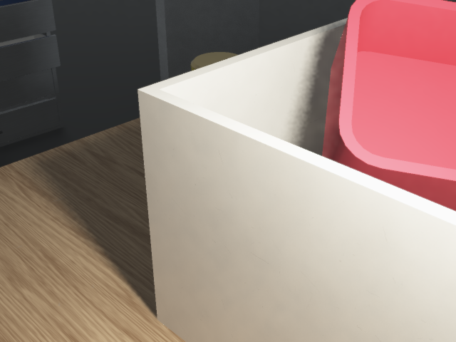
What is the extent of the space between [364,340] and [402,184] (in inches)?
3.88

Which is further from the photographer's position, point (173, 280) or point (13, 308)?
point (13, 308)

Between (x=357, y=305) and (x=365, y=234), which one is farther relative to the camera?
(x=357, y=305)

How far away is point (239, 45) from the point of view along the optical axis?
2587 mm

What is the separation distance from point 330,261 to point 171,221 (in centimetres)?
15.6

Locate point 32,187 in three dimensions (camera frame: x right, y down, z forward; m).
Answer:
(-0.237, 0.020, 0.775)

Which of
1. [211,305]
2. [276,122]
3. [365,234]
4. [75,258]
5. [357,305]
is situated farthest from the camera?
[75,258]

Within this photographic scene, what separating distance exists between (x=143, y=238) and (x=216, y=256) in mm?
229

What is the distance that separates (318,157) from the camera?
1.208 ft

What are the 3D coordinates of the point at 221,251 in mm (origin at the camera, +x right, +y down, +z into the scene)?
(-4, 58, 458)

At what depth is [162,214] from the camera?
499mm

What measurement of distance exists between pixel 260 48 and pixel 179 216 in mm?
162

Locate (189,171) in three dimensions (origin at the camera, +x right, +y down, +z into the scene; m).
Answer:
(-0.027, 0.000, 0.452)

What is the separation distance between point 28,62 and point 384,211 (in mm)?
2440

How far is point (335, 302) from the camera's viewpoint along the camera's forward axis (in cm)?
39.0

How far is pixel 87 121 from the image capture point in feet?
9.693

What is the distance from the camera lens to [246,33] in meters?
2.592

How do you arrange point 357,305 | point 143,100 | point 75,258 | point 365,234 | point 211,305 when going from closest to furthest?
point 365,234 → point 357,305 → point 143,100 → point 211,305 → point 75,258

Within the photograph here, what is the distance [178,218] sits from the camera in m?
0.485

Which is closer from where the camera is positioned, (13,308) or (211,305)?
(211,305)

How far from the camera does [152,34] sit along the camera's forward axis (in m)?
4.107

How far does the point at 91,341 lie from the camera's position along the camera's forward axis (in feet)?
1.796

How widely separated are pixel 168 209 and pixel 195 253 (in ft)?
0.130
